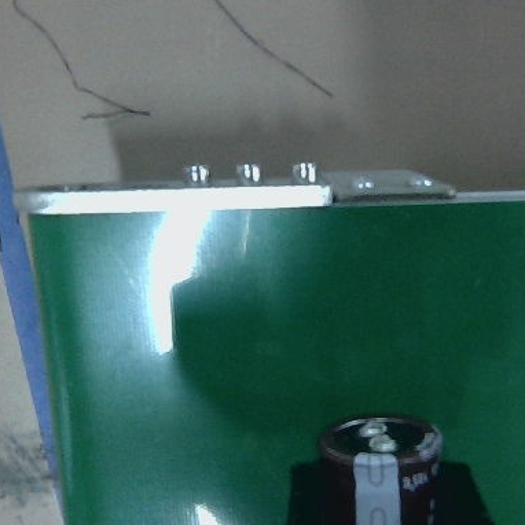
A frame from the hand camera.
how much distance between gripper fingers and the capacitor
No need to be exact.
Answer:
3 cm
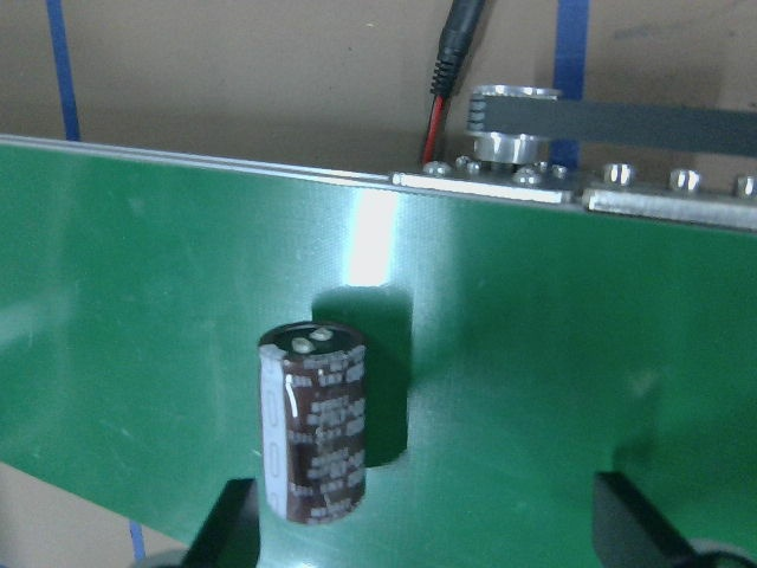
how much distance between gripper fingers and the capacitor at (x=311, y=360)
No need to be exact.
Answer:
5 cm
